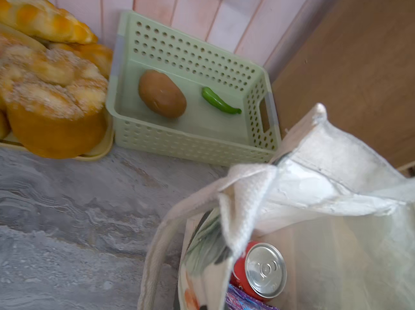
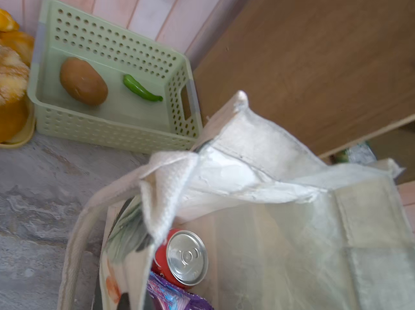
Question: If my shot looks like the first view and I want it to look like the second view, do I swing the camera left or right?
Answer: Right.

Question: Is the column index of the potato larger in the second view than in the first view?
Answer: No.

